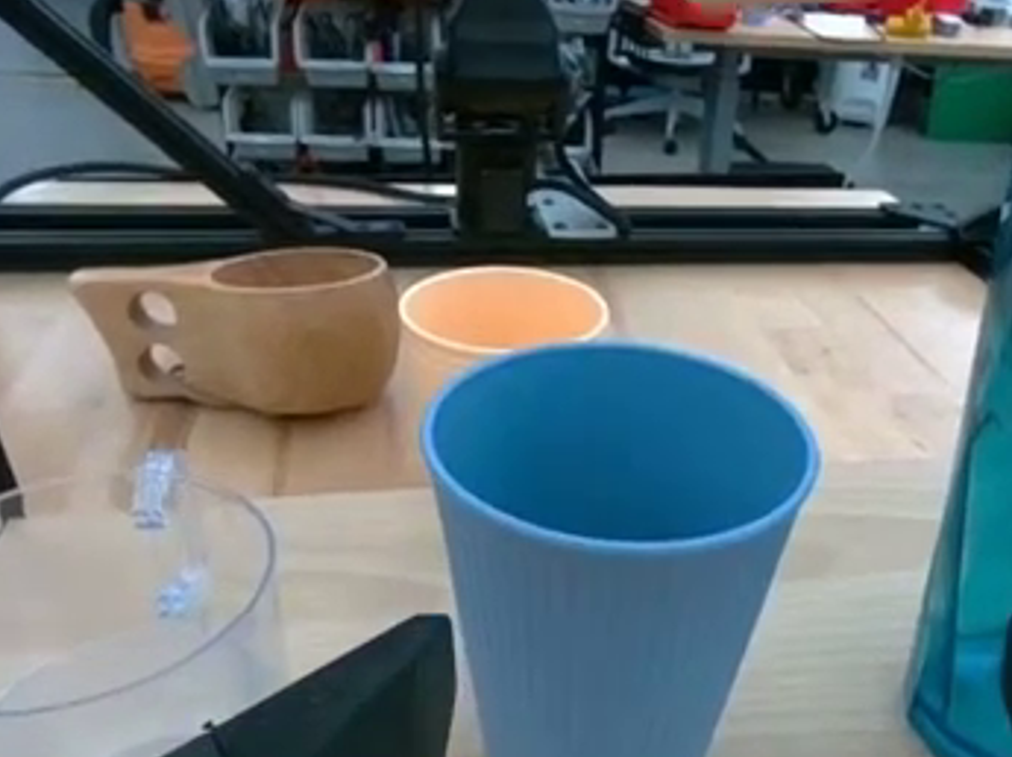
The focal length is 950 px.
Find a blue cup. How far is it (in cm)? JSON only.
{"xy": [620, 456], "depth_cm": 24.2}
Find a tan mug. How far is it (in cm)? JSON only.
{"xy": [262, 333], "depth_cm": 44.2}
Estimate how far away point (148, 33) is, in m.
3.362
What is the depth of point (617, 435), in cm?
23.9
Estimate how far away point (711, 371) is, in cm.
22.8
